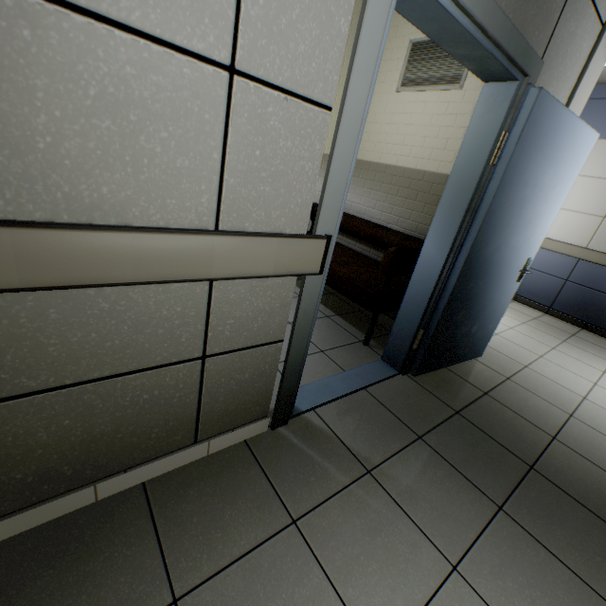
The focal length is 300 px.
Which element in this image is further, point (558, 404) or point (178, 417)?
point (558, 404)

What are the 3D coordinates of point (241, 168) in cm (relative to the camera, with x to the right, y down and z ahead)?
(-20, -45, 101)

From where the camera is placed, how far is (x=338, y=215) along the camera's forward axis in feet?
4.31

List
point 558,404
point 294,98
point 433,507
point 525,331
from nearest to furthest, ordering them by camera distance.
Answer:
1. point 294,98
2. point 433,507
3. point 558,404
4. point 525,331

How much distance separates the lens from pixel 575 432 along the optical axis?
7.61 feet

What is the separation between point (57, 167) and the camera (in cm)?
74

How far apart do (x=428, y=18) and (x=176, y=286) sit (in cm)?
152

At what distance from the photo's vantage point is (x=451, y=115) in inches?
111

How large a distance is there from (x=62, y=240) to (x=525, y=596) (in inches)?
83.2

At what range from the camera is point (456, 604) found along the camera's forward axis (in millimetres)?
1179

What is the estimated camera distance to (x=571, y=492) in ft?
5.86

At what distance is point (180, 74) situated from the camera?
80 cm

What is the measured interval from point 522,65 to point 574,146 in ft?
3.10

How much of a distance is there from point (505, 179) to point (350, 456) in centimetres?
192

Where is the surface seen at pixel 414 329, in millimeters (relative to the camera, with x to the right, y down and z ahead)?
(868, 210, 2363)

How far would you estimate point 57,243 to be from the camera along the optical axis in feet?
2.52

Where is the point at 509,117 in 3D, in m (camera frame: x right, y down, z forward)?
(1.21, -1.09, 1.78)

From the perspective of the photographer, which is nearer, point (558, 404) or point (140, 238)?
point (140, 238)

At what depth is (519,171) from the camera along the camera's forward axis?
194 centimetres

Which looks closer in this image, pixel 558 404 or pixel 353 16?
pixel 558 404

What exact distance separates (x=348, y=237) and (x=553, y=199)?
2111 millimetres

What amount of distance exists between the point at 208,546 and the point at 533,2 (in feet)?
9.42

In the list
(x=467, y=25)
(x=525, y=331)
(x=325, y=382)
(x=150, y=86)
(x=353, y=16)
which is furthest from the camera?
(x=525, y=331)
